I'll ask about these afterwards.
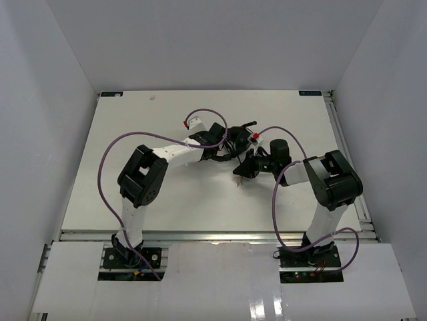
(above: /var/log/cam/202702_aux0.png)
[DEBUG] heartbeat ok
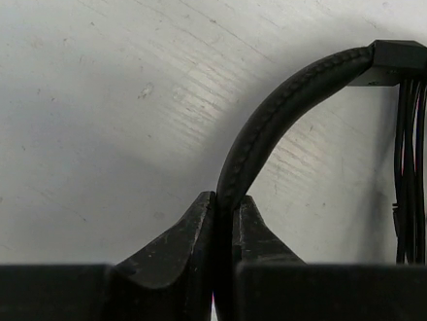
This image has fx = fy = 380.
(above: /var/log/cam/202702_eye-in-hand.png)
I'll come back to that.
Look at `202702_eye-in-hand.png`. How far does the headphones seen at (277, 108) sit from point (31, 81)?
About 9.9 cm.
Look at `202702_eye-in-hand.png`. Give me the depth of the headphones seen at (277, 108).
12.7 cm from the camera.
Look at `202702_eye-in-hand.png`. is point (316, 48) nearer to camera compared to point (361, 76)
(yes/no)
no
